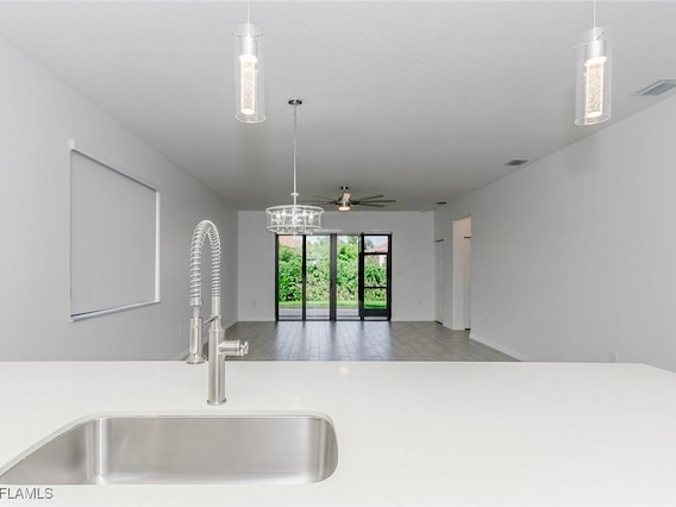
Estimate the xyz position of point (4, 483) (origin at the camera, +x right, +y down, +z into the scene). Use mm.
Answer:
(-649, 449, 860)

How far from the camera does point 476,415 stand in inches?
43.9

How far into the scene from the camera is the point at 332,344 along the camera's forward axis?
7217mm

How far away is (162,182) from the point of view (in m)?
5.24

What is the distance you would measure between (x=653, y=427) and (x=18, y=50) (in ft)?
11.9

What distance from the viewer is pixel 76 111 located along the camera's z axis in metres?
3.40

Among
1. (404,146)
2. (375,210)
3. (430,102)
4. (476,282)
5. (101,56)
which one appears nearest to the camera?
(101,56)

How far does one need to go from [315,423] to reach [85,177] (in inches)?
131

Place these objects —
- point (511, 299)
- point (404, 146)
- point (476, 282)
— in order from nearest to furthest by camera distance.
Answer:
point (404, 146) < point (511, 299) < point (476, 282)

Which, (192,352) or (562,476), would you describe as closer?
(562,476)

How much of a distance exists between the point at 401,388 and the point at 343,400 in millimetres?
234

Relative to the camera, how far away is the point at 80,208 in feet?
11.6

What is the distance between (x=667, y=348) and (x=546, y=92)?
2.28 metres

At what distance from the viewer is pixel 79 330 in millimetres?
3423

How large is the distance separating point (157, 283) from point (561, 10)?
4648mm

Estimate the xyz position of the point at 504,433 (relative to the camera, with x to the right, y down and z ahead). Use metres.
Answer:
(0.39, 0.42, 1.00)

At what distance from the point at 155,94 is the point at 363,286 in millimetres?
7448

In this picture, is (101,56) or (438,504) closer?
(438,504)

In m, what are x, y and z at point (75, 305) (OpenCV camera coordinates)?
(-2.06, 0.41, 3.45)

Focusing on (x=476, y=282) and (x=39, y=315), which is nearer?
(x=39, y=315)

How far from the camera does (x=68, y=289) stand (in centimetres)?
327

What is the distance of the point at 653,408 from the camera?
3.82ft

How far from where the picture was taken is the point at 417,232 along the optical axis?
10.4 metres
